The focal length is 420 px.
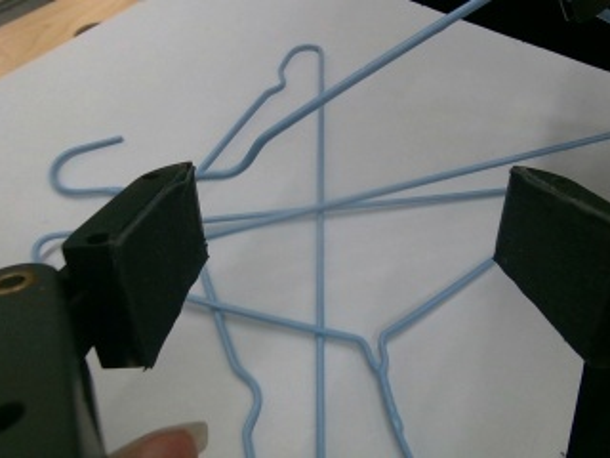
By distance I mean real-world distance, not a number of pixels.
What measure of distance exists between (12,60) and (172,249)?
17.45 inches

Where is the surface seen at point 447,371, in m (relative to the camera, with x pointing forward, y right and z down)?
(0.244, 0.086, 0.085)

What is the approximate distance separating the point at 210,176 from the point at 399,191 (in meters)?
0.144

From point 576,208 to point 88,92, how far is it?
0.389 meters

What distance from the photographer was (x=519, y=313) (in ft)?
0.875

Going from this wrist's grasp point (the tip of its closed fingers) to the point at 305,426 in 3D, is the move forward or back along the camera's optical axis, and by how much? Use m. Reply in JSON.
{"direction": "forward", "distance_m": 0.116}

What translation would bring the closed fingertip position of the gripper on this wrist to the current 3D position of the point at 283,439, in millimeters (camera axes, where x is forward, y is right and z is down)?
(112, -22, 117)

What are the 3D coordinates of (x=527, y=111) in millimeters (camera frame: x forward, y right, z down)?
(377, 210, -111)

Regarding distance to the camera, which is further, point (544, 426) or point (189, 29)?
point (189, 29)

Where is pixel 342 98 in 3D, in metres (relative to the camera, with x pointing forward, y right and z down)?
(0.379, 0.035, -0.120)

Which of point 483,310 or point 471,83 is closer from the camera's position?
point 483,310

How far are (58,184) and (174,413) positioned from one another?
0.188 meters

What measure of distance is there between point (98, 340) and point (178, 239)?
0.088ft

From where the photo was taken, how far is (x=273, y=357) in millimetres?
244

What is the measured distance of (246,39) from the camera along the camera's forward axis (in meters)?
0.422

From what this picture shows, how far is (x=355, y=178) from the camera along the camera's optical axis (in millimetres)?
326

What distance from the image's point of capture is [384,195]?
318 mm

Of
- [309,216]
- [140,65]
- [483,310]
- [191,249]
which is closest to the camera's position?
[191,249]

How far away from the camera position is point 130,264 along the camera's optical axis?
77 millimetres

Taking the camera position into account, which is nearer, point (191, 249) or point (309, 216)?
point (191, 249)

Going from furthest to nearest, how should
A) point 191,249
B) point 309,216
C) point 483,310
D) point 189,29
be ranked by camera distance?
point 189,29, point 309,216, point 483,310, point 191,249

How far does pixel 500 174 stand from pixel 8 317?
1.135ft

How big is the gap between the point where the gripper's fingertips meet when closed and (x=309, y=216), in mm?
196

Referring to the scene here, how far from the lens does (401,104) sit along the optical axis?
0.378 m

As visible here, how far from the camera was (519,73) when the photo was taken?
1.333 ft

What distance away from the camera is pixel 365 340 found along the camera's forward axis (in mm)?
252

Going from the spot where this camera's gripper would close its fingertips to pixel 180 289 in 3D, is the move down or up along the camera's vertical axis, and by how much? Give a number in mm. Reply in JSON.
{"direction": "down", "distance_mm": 18}
